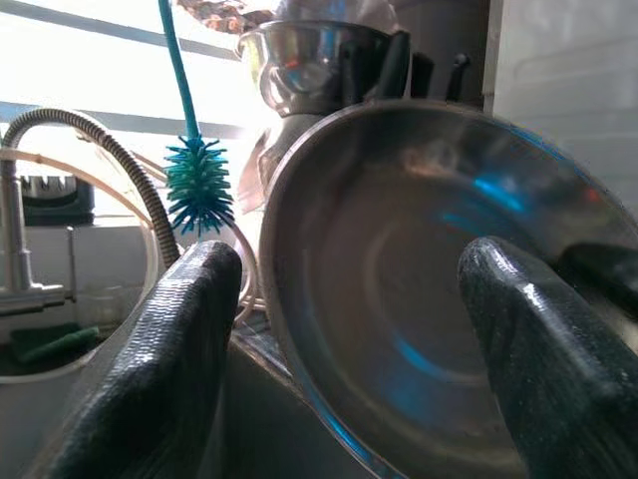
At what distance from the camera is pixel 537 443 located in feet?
0.216

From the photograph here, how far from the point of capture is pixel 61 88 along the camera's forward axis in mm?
434

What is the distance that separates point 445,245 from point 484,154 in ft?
0.189

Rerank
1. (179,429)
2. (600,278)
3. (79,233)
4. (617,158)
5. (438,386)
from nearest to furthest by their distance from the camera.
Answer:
1. (179,429)
2. (438,386)
3. (600,278)
4. (79,233)
5. (617,158)

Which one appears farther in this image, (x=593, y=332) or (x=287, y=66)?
(x=287, y=66)

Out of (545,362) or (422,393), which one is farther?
(422,393)

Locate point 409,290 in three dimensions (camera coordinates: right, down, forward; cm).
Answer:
(4.2, 2.5, 18.9)

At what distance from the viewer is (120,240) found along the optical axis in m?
0.460

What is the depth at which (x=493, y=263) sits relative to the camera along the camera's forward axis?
86 millimetres

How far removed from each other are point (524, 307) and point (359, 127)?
138 millimetres

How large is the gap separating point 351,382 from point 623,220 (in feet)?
0.514

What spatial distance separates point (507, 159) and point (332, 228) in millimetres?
108

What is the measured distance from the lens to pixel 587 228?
0.205 m

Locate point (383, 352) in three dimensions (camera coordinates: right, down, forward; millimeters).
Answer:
(26, 48, 167)

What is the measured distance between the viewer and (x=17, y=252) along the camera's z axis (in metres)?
0.374

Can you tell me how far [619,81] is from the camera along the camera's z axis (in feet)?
1.540

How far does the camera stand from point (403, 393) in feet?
0.513

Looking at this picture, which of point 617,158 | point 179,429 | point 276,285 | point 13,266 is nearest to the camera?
point 179,429

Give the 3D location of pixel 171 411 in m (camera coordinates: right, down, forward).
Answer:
(-0.022, 0.025, 0.058)

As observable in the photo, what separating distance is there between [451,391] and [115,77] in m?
0.499

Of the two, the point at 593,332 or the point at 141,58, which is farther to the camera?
the point at 141,58

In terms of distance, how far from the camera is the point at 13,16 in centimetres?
41.0

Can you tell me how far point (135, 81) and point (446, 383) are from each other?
493mm
